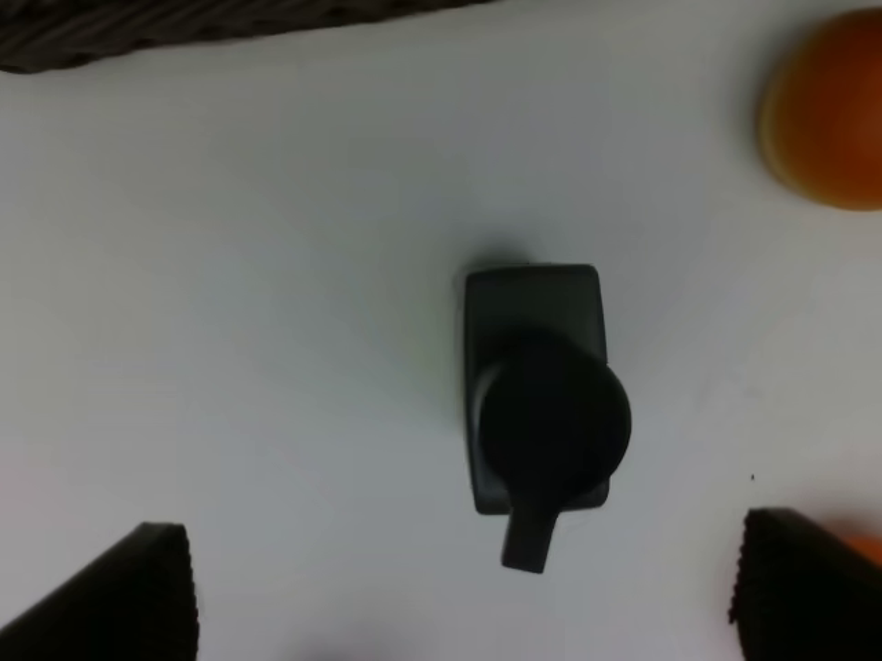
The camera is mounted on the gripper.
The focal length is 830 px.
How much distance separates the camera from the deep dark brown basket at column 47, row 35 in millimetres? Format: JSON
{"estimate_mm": 254}
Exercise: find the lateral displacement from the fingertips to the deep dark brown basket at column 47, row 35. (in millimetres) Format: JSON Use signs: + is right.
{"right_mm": -123}
